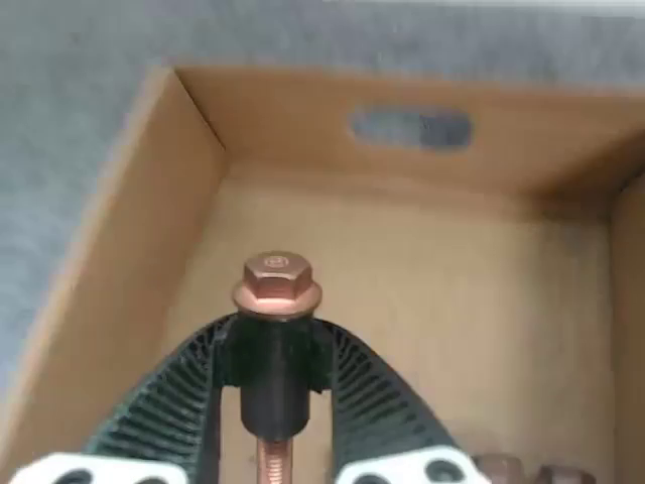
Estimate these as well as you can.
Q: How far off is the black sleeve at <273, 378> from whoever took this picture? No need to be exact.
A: 11 centimeters
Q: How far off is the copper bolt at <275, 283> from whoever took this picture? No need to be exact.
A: 11 centimeters
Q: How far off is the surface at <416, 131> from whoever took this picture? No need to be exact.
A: 22 centimeters
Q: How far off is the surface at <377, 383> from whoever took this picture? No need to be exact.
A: 9 centimeters
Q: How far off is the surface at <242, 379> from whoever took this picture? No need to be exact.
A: 11 centimeters
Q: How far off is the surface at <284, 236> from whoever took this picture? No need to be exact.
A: 22 centimeters
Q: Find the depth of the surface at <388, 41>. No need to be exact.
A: 25 centimeters
